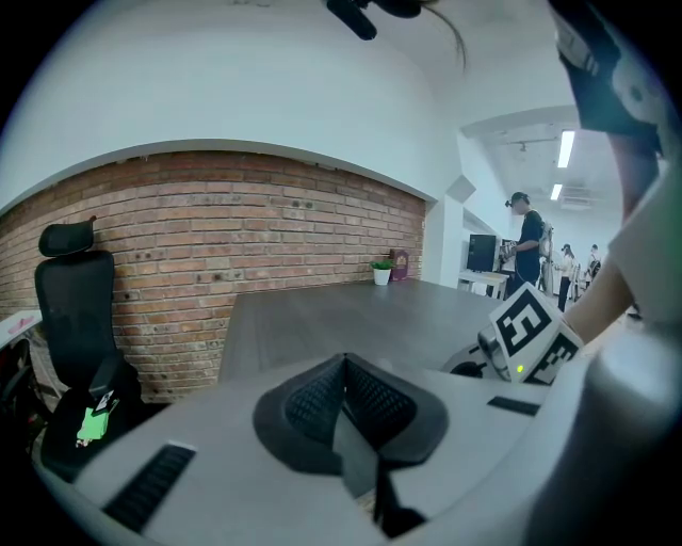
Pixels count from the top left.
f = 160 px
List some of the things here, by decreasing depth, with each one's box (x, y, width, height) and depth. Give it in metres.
- black computer monitor: [467, 235, 31, 37]; 1.561 m
- potted green plant: [370, 259, 23, 27]; 0.960 m

